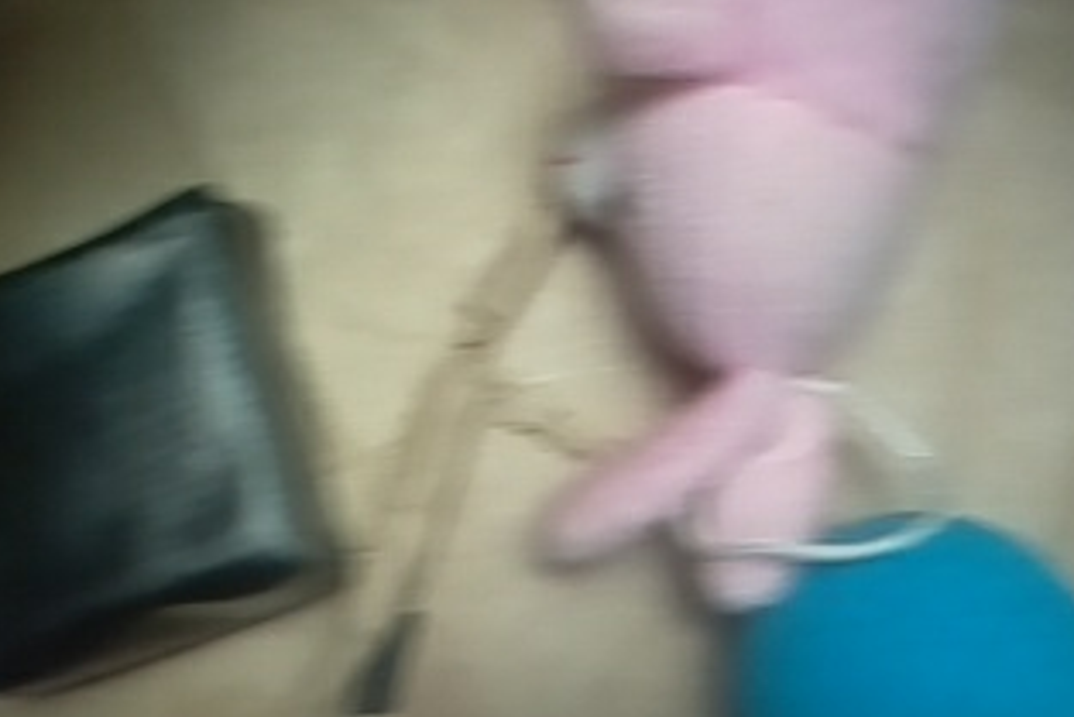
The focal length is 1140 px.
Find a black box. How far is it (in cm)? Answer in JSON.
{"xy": [114, 437], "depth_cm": 12.7}
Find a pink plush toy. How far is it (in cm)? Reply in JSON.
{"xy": [780, 145], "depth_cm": 11.6}
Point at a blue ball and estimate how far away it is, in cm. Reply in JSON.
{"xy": [914, 691], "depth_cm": 11.7}
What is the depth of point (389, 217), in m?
0.150
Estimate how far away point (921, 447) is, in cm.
13.9
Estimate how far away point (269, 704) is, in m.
0.147
